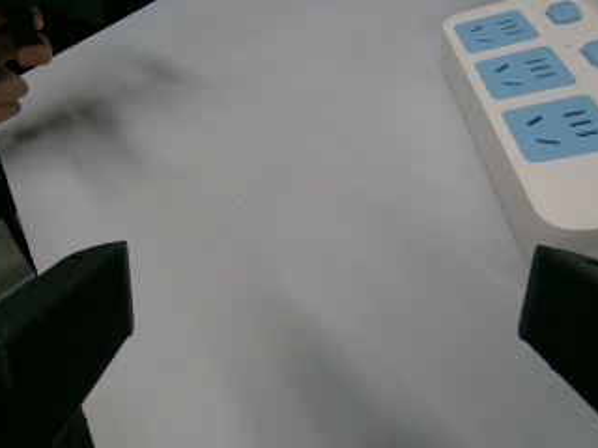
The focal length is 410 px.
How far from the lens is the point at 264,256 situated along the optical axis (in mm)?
202

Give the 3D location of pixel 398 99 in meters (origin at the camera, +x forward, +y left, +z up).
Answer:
(0.250, -0.061, 0.076)

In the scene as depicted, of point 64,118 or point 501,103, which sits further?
point 64,118

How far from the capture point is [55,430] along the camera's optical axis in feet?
0.209

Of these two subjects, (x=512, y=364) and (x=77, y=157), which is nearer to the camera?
(x=512, y=364)

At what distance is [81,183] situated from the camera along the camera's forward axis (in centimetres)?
29.1

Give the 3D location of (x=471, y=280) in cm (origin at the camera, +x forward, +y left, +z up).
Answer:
(16.5, -6.9, -2.3)

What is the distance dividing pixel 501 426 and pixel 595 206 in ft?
0.260

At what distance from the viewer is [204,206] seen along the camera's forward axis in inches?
9.37

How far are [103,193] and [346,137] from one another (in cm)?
16.9

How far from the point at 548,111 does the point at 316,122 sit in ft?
0.421

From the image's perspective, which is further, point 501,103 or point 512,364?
point 501,103

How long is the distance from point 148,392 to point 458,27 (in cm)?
24.7

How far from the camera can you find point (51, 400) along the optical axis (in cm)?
6.3

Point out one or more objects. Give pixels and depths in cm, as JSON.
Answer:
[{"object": "strip", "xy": [561, 112], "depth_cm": 16.9}]

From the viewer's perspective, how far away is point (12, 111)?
12.03 inches

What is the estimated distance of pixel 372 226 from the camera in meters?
0.195

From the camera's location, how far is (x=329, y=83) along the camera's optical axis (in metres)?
0.283
